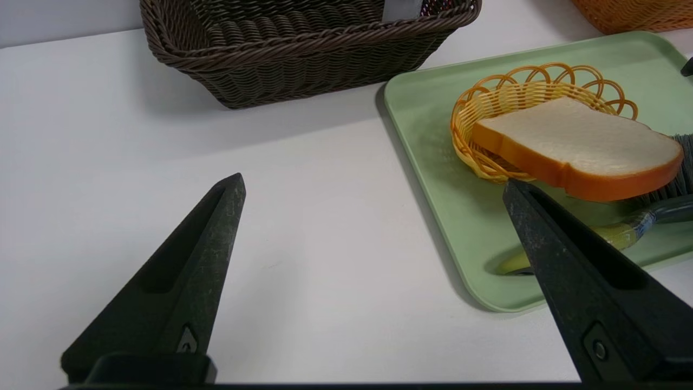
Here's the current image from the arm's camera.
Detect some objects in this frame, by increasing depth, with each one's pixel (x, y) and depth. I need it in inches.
white bread slice: [593, 155]; 10.0 in
dark brown wicker basket: [246, 53]; 10.8 in
black brush: [673, 202]; 11.6 in
green plastic tray: [469, 212]; 12.8 in
yellow wicker basket: [522, 88]; 13.5 in

